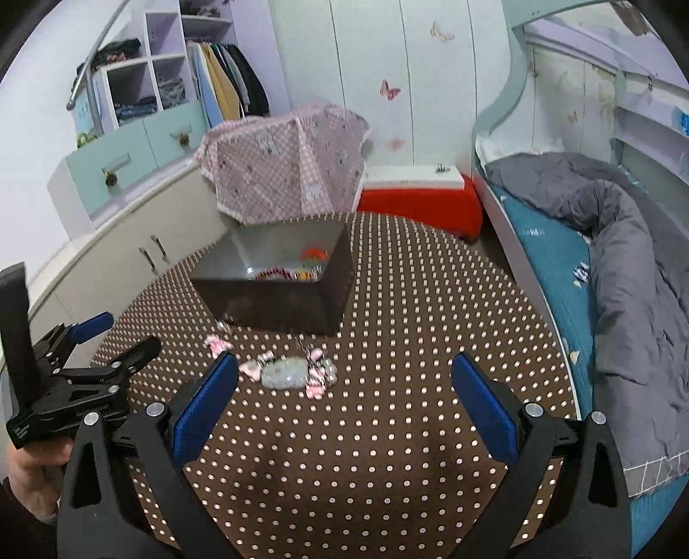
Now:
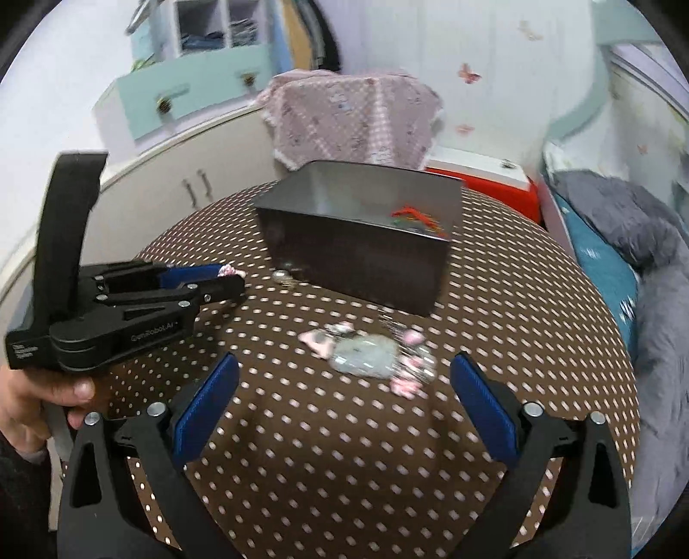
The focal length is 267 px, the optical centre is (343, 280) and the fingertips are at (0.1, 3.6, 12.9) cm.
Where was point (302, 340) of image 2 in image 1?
[241, 370]
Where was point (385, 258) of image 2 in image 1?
[285, 300]
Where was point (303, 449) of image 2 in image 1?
[251, 447]
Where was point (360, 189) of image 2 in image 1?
[272, 245]
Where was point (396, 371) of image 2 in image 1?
[307, 380]
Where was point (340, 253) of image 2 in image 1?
[258, 303]
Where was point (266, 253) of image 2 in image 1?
[208, 309]
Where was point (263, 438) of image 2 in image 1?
[224, 444]
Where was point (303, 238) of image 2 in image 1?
[230, 296]
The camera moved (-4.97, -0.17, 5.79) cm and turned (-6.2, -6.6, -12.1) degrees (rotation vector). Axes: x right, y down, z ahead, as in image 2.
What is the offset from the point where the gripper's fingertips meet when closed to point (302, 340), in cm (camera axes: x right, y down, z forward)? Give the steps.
Same point in image 1: (241, 370)
Lens distortion: too large to triangulate
Depth by eye ≈ 17.2 cm
Right of the camera = (x − centre x) × depth ÷ focal length = (302 − 343) × 17.2 ÷ 267 = -2.6 cm
Down from the camera = (y − centre y) × depth ÷ focal length = (340 − 280) × 17.2 ÷ 267 = 3.9 cm
Offset = (right, down, depth) − fingertips = (-2.6, 3.9, 17.2) − (0.1, 3.6, 12.9) = (-2.7, 0.3, 4.3) cm
Is that point where the fingertips would close? no
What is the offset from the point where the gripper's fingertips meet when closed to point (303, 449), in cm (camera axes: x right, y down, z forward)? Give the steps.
Same point in image 1: (251, 447)
Lens distortion: too large to triangulate
Depth by eye ≈ 12.3 cm
Right of the camera ≈ -2.2 cm
Down from the camera ≈ 9.3 cm
Offset = (right, down, depth) − fingertips = (-2.2, 9.3, 12.3) − (0.1, 3.6, 12.9) = (-2.3, 5.7, -0.6) cm
Is that point where the fingertips would close? no
